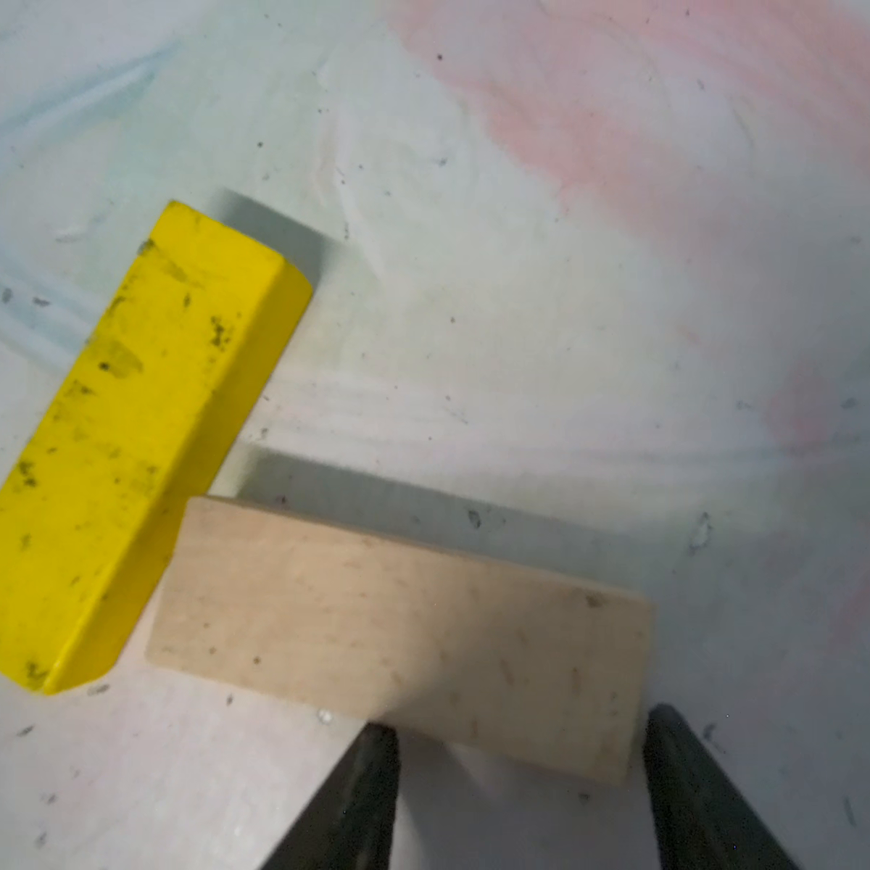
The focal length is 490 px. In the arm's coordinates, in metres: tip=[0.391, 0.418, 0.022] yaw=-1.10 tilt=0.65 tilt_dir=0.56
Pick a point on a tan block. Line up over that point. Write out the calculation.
Tan block: pixel (402, 626)
Going straight down, the gripper lands at: (510, 727)
Offset right in the picture ≈ -0.018 m
Offset up in the picture ≈ 0.019 m
Picture right, in the arm's axes = (cos(yaw), sin(yaw)) = (cos(-1.10), sin(-1.10)) = (0.454, -0.891)
Picture up, in the arm's axes = (-sin(yaw), cos(yaw)) = (0.891, 0.454)
Move = offset right × picture right + offset up × picture up = -0.018 × (0.454, -0.891) + 0.019 × (0.891, 0.454) = (0.009, 0.025) m
Target = tip + move = (0.391, 0.418) + (0.009, 0.025) = (0.400, 0.443) m
Distance to move = √(0.009² + 0.025²) = 0.027 m
Lined up already (within 0.02 m)? 0.027 ≥ 0.02, so no
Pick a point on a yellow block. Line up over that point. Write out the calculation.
Yellow block: pixel (122, 452)
Going straight down, the gripper lands at: (510, 727)
Offset right in the picture ≈ -0.078 m
Offset up in the picture ≈ 0.049 m
Picture right, in the arm's axes = (cos(yaw), sin(yaw)) = (cos(-1.10), sin(-1.10)) = (0.454, -0.891)
Picture up, in the arm's axes = (-sin(yaw), cos(yaw)) = (0.891, 0.454)
Move = offset right × picture right + offset up × picture up = -0.078 × (0.454, -0.891) + 0.049 × (0.891, 0.454) = (0.008, 0.092) m
Target = tip + move = (0.391, 0.418) + (0.008, 0.092) = (0.399, 0.510) m
Distance to move = √(0.008² + 0.092²) = 0.092 m
Lined up already (within 0.02 m)? 0.092 ≥ 0.02, so no
